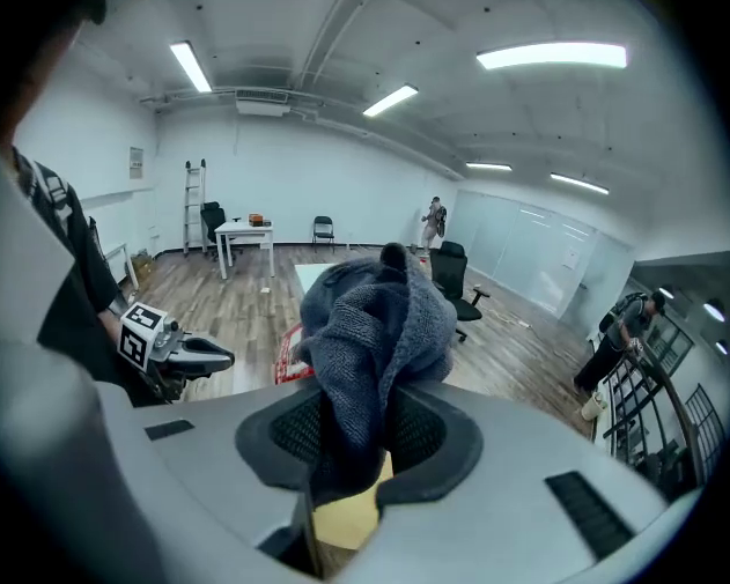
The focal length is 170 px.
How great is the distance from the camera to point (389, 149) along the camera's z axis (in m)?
3.80

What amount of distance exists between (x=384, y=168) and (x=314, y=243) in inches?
108.30

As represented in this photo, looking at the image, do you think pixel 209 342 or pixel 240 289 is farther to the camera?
pixel 240 289

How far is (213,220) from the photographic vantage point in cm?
260.1

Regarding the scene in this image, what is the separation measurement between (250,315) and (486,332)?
123.77 inches

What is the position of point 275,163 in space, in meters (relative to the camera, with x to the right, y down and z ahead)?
(-1.918, -2.769, 2.983)

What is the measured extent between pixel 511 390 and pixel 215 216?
529.8 centimetres

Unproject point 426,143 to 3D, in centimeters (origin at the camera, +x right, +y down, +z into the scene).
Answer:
(163.0, -388.1, 359.9)

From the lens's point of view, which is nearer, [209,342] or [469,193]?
[209,342]

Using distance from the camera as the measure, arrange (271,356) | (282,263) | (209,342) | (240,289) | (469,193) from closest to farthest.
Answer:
1. (209,342)
2. (271,356)
3. (240,289)
4. (282,263)
5. (469,193)

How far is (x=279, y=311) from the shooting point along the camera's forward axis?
1.96 metres

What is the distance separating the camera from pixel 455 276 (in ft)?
6.63

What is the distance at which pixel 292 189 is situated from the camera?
3.41 meters

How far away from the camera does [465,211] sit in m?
4.91

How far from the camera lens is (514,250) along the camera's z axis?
3.70 meters

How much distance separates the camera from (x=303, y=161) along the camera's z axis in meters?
3.20

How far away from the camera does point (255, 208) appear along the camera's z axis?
10.665 ft

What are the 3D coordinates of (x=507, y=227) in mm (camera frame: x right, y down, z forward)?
(3851, -1726, 3783)

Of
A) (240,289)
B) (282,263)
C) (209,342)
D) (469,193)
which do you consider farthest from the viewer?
(469,193)

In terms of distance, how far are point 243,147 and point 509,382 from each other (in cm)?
580.0

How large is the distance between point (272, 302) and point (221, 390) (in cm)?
124.0

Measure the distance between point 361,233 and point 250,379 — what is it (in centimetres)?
430.2
